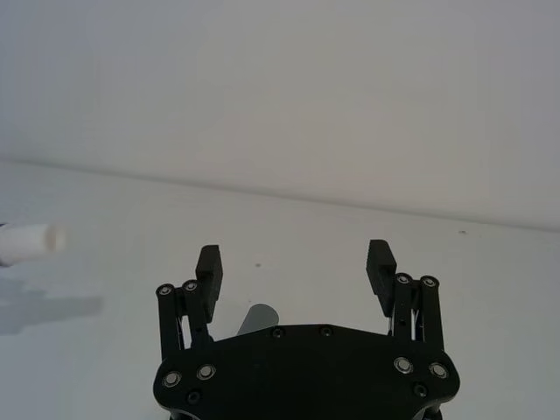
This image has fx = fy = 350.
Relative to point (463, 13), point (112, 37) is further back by 13.6 cm.
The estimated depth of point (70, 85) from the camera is 52.8 cm.
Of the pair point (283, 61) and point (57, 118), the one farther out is point (57, 118).
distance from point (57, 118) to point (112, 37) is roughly 19.7 cm
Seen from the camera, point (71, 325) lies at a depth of 29.4 cm.
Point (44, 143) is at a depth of 60.8 cm.
